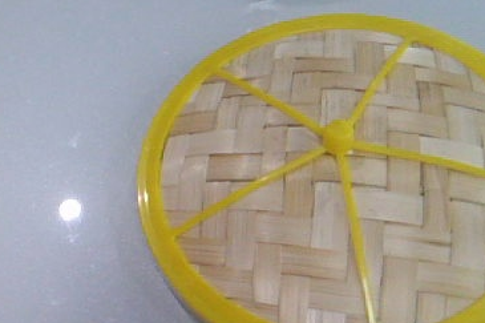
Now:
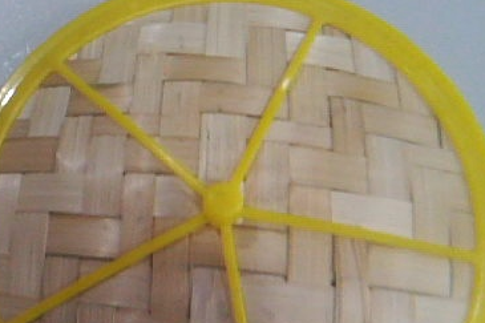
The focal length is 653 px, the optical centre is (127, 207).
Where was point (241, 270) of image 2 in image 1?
[351, 183]
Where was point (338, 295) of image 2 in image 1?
[426, 202]
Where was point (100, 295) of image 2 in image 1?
[245, 204]
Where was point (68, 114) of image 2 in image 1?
[223, 97]
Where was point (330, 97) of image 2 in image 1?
[418, 82]
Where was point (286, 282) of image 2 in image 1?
[386, 191]
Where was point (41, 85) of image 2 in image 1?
[204, 82]
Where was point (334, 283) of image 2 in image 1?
[422, 194]
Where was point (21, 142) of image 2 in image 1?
[189, 116]
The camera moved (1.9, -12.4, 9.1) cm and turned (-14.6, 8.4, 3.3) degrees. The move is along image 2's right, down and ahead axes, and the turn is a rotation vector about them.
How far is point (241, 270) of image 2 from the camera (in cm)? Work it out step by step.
Match in image 1: (351, 183)
Lens distortion: small
Without the rotation = (351, 183) rotated by (14.6, -8.4, -3.3) degrees = (249, 5)
Disparity in y = 5 − 270 = -265 px
Pixels from centre = 5 − 207 = -202 px
Depth = (focal length × move down − pixels from centre × move ahead) / disparity = (653 × (-12.4) − (-202) × 9.1) / (-265) = (-8097.2 − (-1838.2)) / (-265) = -6259 / (-265) = 23.6 cm
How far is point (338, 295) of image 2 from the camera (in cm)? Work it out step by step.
Match in image 1: (426, 202)
Lens distortion: small
Without the rotation = (426, 202) rotated by (14.6, -8.4, -3.3) degrees = (320, 22)
Disparity in y = 22 − 295 = -273 px
Pixels from centre = 22 − 207 = -185 px
Depth = (focal length × move down − pixels from centre × move ahead) / disparity = (653 × (-12.4) − (-185) × 9.1) / (-273) = (-8097.2 − (-1683.5)) / (-273) = -6413.7 / (-273) = 23.5 cm
